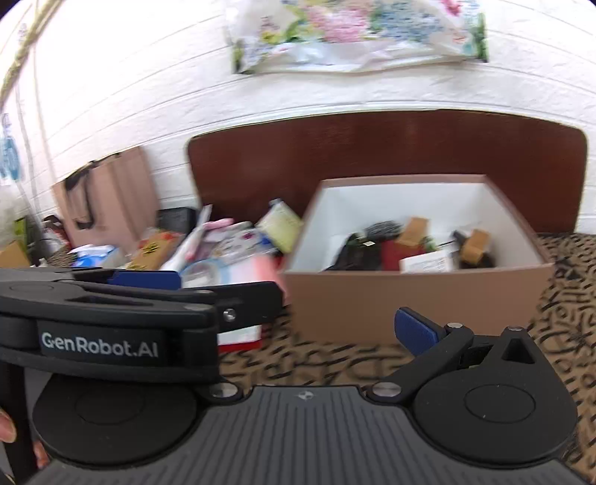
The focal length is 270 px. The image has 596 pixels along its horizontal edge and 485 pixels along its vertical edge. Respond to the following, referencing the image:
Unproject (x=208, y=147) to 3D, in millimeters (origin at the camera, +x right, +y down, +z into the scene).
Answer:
(-201, -194, 528)

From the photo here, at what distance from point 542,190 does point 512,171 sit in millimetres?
89

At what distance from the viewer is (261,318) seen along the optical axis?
152 mm

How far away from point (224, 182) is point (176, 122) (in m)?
0.18

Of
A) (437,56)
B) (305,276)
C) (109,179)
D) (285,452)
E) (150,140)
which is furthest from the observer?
(150,140)

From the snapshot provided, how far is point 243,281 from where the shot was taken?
393 mm

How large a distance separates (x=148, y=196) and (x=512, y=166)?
0.79 metres

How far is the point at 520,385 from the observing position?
0.153 feet

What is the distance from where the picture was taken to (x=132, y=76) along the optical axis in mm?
478

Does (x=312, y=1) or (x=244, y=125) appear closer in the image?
(x=312, y=1)

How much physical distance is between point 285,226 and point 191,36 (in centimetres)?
44.7

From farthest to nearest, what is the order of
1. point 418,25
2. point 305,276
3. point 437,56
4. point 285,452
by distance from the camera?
point 437,56 > point 418,25 > point 305,276 > point 285,452

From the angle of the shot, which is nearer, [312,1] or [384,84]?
[312,1]

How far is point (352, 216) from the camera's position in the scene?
52.4 centimetres

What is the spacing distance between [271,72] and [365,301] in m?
0.43

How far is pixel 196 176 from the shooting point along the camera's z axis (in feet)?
1.86

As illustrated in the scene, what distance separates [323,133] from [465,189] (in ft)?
0.91

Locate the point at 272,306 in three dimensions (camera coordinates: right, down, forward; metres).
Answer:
(-0.019, 0.037, 0.155)

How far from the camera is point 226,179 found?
0.56 metres

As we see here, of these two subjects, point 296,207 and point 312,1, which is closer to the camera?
point 312,1

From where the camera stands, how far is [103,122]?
54.9 centimetres

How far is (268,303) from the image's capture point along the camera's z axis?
155mm

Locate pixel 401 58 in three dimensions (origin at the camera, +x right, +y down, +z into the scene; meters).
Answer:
(0.161, -0.310, 0.378)
